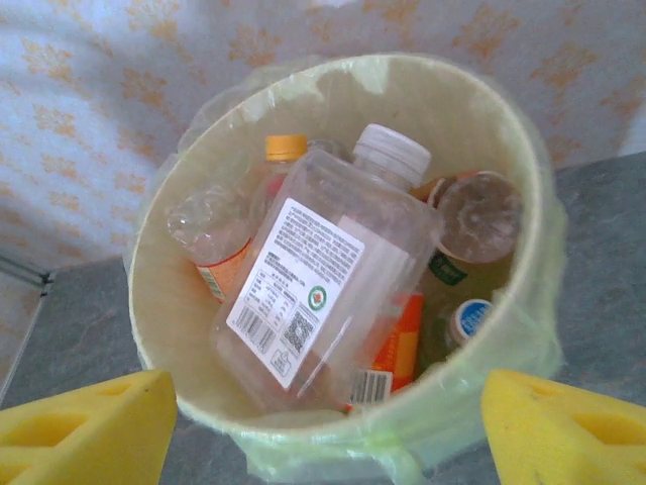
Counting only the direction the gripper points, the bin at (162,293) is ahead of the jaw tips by 16 cm.
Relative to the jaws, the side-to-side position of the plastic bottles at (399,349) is 4 cm right.
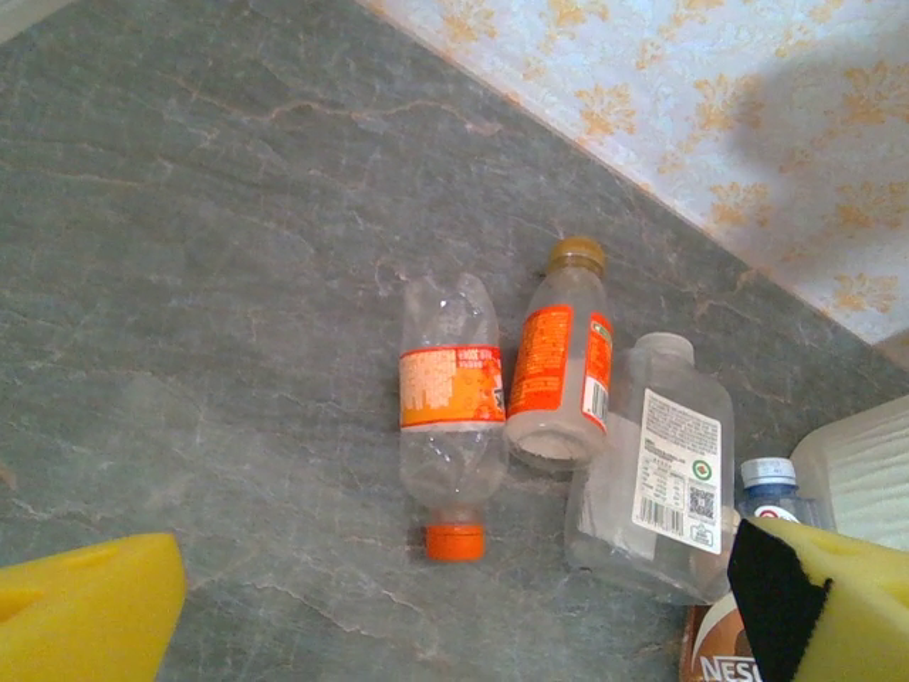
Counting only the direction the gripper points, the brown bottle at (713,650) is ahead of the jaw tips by 13 cm.
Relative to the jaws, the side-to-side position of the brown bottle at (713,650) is 14 cm right.
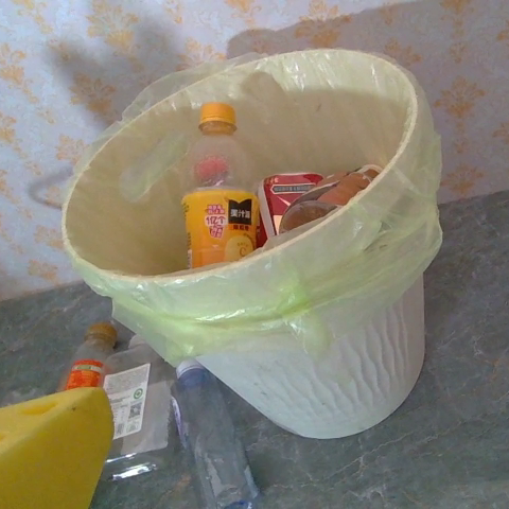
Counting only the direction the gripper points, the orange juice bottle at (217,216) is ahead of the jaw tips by 23 cm.
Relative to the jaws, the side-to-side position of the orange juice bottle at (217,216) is 8 cm left.
